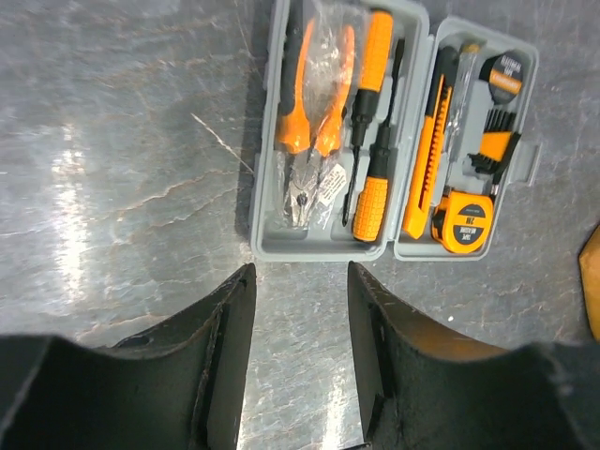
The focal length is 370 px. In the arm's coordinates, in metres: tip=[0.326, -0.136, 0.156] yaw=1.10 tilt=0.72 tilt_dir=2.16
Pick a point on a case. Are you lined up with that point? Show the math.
Case: pixel (274, 243)
Spot straight below the gripper: (227, 208)
Error right in the image ≈ 0.034 m
Error up in the image ≈ -0.029 m
Image right, in the arm's axes = (cos(yaw), sin(yaw)) = (cos(1.10), sin(1.10)) = (0.454, 0.891)
Image up, in the arm's axes = (-sin(yaw), cos(yaw)) = (-0.891, 0.454)
Move = error right × image right + error up × image up = 0.034 × (0.454, 0.891) + (-0.029) × (-0.891, 0.454) = (0.041, 0.017) m
New position = tip + move = (0.326, -0.136) + (0.041, 0.017) = (0.367, -0.119) m
Length of the move = √(0.041² + 0.017²) = 0.044 m
Lined up (within 0.02 m)? 0.044 ≥ 0.02, so no
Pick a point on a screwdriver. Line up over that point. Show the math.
Screwdriver: pixel (371, 199)
Spot straight below the gripper: (227, 208)
Error right in the image ≈ 0.113 m
Error up in the image ≈ 0.003 m
Image right, in the arm's axes = (cos(yaw), sin(yaw)) = (cos(1.10), sin(1.10)) = (0.454, 0.891)
Image up, in the arm's axes = (-sin(yaw), cos(yaw)) = (-0.891, 0.454)
Move = error right × image right + error up × image up = 0.113 × (0.454, 0.891) + 0.003 × (-0.891, 0.454) = (0.049, 0.102) m
New position = tip + move = (0.326, -0.136) + (0.049, 0.102) = (0.375, -0.034) m
Length of the move = √(0.049² + 0.102²) = 0.113 m
Lined up before moving (within 0.02 m)? 0.113 ≥ 0.02, so no
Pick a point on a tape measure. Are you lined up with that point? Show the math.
Tape measure: pixel (461, 220)
Spot straight below the gripper: (227, 208)
Error right in the image ≈ 0.211 m
Error up in the image ≈ -0.024 m
Image right, in the arm's axes = (cos(yaw), sin(yaw)) = (cos(1.10), sin(1.10)) = (0.454, 0.891)
Image up, in the arm's axes = (-sin(yaw), cos(yaw)) = (-0.891, 0.454)
Move = error right × image right + error up × image up = 0.211 × (0.454, 0.891) + (-0.024) × (-0.891, 0.454) = (0.117, 0.177) m
New position = tip + move = (0.326, -0.136) + (0.117, 0.177) = (0.443, 0.041) m
Length of the move = √(0.117² + 0.177²) = 0.212 m
Lined up (within 0.02 m)? 0.212 ≥ 0.02, so no
